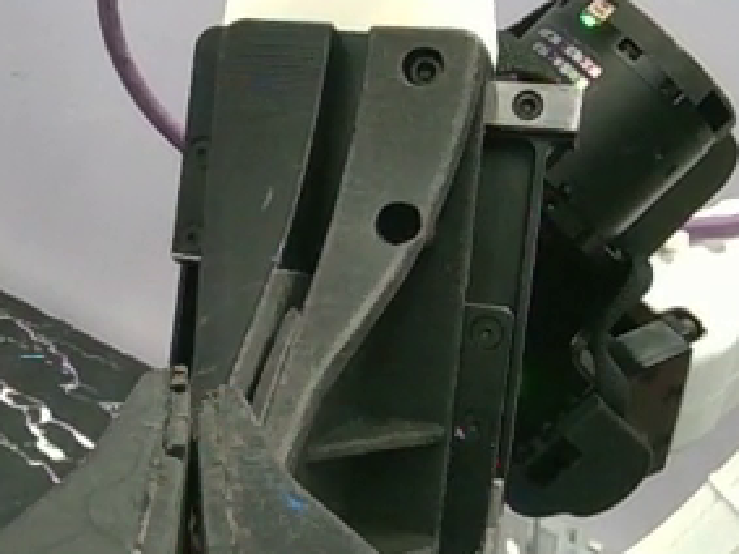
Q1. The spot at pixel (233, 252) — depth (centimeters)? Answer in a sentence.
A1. The estimated depth of the spot at pixel (233, 252) from the camera is 19.7 cm.

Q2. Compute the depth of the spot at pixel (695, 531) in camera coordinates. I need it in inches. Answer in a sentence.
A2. The distance between the lens and the spot at pixel (695, 531) is 20.7 in.

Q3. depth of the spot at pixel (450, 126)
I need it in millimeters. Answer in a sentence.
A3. The spot at pixel (450, 126) is at a depth of 208 mm.

